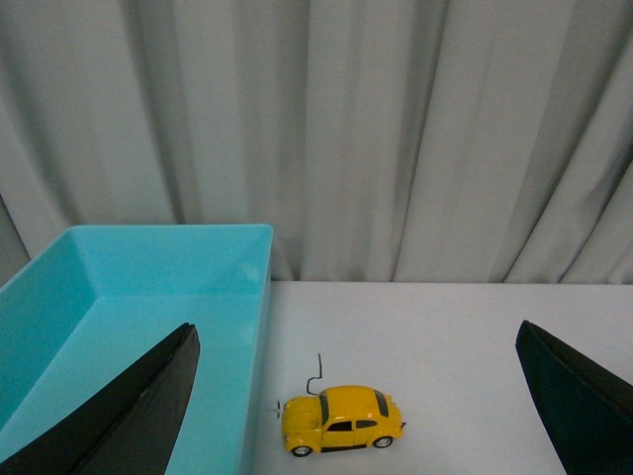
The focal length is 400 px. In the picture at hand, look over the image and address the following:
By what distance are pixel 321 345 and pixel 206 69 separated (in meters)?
0.316

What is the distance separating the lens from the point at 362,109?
408 mm

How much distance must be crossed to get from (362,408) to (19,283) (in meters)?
0.342

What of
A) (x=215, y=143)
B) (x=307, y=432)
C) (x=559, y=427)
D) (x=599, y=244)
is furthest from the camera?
(x=599, y=244)

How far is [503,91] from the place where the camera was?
0.393 m

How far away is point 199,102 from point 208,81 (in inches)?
0.96

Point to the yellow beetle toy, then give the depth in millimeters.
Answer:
[342, 420], 323 millimeters

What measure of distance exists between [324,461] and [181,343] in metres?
0.301

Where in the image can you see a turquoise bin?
[130, 327]

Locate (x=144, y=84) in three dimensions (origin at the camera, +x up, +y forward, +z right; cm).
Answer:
(16.0, 39.5, -17.3)

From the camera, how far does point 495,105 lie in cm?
40.0

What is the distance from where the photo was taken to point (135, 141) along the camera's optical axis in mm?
421

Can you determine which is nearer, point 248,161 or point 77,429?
point 77,429

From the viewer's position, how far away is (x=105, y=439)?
6.3cm

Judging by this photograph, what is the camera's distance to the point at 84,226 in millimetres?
457

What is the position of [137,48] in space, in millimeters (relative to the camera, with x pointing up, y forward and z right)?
(188, 378, -172)

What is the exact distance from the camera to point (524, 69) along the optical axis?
15.03 inches

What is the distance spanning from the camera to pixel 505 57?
0.375 metres

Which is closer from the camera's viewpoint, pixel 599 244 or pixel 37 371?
pixel 37 371
